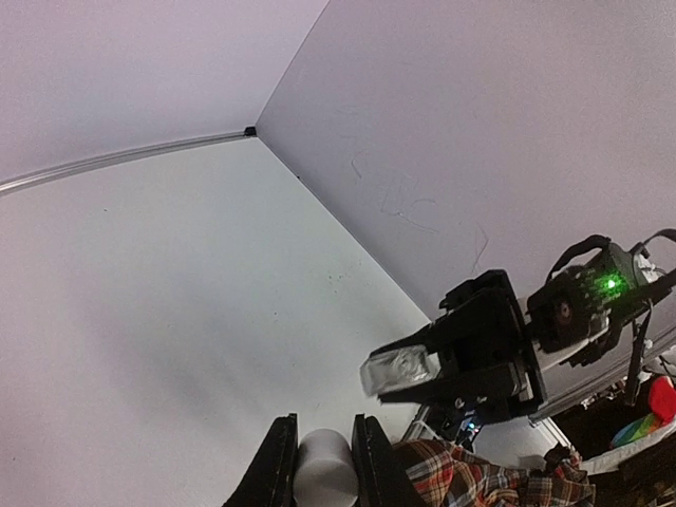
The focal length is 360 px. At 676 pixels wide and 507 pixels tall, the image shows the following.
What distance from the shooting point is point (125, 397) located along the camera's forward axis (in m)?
0.366

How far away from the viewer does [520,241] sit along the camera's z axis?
2.163ft

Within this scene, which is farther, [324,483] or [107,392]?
[107,392]

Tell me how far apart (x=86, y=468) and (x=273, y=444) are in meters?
0.388

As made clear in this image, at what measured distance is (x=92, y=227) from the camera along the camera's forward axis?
480mm

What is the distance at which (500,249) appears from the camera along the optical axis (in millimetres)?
688

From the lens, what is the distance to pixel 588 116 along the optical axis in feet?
1.674

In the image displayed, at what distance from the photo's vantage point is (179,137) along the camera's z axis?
73.0 cm

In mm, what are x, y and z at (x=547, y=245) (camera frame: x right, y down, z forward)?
(436, -3, 628)

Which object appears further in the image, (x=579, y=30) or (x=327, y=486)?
(x=579, y=30)

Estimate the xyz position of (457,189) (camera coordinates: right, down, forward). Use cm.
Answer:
(26.4, -11.7, 70.1)

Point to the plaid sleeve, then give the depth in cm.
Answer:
[481, 475], 51.9 cm

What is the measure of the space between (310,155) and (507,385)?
30.06 inches

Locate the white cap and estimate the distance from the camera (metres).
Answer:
(323,471), 0.070 metres

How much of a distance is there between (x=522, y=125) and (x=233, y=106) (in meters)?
0.632

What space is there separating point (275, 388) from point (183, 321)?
0.537 feet

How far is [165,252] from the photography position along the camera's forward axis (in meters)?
0.533

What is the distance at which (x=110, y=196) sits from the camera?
0.533m
